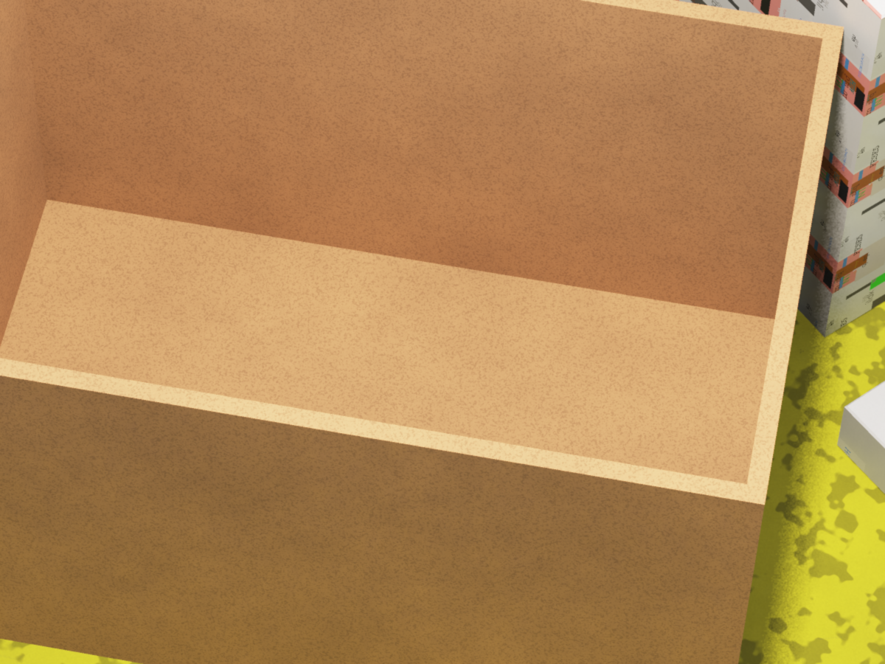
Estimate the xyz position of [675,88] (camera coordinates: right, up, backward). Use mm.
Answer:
(83, 86, -1313)

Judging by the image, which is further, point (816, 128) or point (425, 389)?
point (425, 389)

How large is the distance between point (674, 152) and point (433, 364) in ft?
0.42

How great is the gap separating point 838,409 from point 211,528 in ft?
0.91

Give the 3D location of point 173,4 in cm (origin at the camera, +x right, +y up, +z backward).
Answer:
(-9.6, 11.8, -132.8)

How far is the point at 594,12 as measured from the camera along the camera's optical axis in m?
1.29

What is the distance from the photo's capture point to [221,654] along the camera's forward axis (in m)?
1.31

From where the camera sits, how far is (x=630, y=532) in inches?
46.95

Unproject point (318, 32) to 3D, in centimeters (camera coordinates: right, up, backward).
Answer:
(-4.5, 10.7, -132.5)

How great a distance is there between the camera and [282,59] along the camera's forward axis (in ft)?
4.40

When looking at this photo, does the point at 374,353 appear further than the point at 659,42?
Yes

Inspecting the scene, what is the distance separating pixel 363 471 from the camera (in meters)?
1.19

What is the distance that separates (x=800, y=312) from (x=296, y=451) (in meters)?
0.30

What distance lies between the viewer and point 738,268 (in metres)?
1.39

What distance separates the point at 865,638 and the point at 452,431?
0.17 m

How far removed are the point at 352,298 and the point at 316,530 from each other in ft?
0.67

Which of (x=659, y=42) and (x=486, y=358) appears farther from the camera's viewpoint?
(x=486, y=358)

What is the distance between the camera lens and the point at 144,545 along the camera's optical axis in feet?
4.12

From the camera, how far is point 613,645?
1.25m

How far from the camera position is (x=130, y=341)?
1401 mm

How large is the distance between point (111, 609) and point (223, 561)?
0.06 meters
